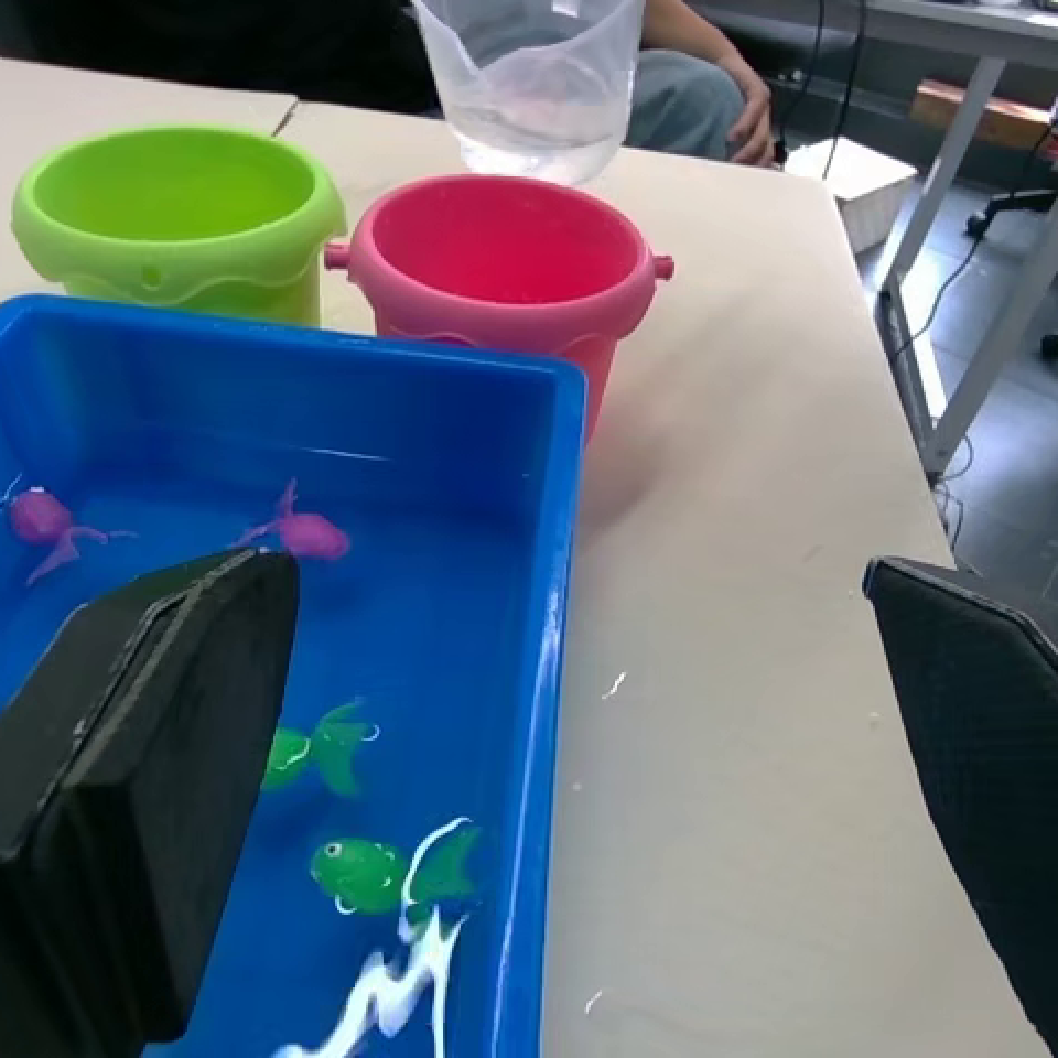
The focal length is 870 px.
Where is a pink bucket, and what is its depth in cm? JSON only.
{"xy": [494, 263], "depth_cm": 37.8}
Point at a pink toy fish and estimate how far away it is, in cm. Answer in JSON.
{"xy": [309, 538], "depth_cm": 30.0}
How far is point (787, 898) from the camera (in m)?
0.243
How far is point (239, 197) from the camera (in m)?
0.371
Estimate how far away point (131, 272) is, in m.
0.297
